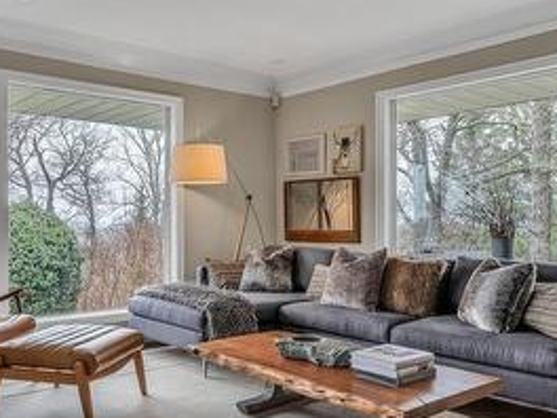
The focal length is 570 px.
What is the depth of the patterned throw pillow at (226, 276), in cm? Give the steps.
Opposite edges: (204, 268), (244, 268)
True size ~ 33.6 cm
Size in pixels = 244 - 204 = 40 px
Distance = focal length * true size / size in pixels = 570 * 33.6 / 40 = 478.8 cm
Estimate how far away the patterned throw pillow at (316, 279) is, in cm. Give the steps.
Opposite edges: (323, 264), (312, 299)
True size ~ 28.6 cm
Size in pixels = sqrt((323 - 312)**2 + (299 - 264)**2) = 37 px
Distance = focal length * true size / size in pixels = 570 * 28.6 / 37 = 440.6 cm
